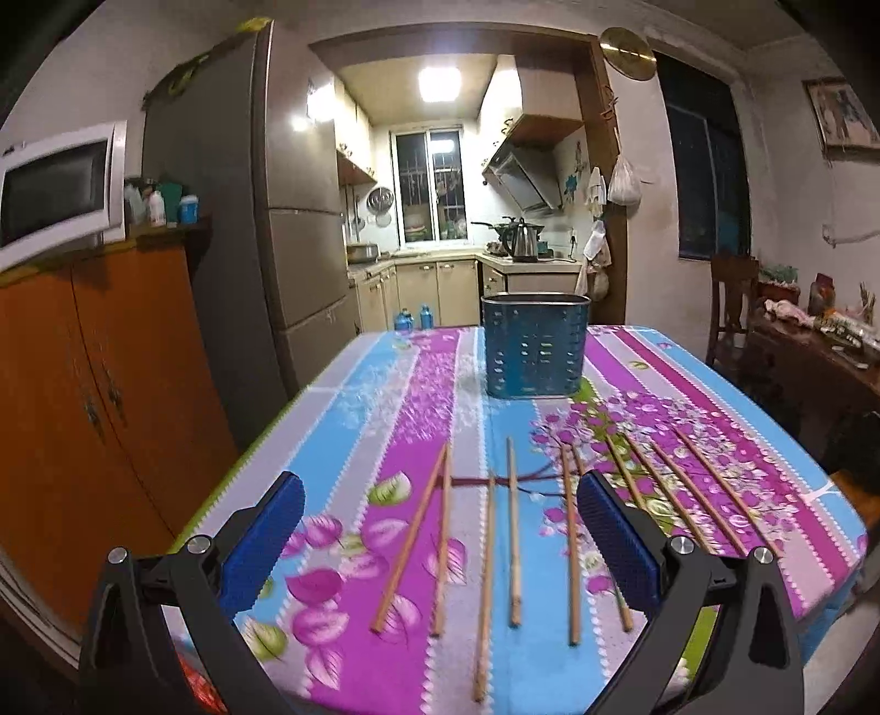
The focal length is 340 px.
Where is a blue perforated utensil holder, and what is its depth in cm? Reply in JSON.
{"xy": [536, 334], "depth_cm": 44.3}
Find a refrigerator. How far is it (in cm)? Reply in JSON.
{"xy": [276, 311], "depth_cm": 87.2}
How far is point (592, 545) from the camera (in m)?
0.238
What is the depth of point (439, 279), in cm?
316.4
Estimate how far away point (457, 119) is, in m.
2.903
